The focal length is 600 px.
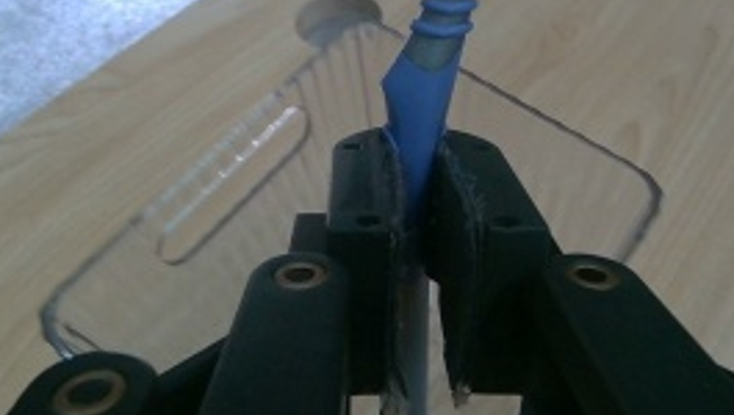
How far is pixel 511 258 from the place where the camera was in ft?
0.255

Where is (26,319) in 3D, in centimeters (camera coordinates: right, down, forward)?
(-14.3, 4.7, 25.2)

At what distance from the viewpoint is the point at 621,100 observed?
0.290 m

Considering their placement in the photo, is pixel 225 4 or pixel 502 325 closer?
pixel 502 325

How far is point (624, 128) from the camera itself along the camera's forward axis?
281mm

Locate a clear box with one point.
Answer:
[225,175]

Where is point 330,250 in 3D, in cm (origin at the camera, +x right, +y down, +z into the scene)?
(-0.5, 0.5, 7.9)

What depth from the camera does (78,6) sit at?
137.2cm

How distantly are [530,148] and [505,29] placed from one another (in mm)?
192

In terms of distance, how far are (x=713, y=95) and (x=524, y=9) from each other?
0.348 ft

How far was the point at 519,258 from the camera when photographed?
78 mm

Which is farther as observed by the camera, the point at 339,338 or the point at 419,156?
the point at 419,156

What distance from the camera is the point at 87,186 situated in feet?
0.947

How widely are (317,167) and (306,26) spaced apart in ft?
0.624

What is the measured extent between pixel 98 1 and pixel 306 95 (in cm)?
144.6

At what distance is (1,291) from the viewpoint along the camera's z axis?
0.260 meters

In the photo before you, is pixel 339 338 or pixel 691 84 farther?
pixel 691 84

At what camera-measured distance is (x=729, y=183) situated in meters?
0.260
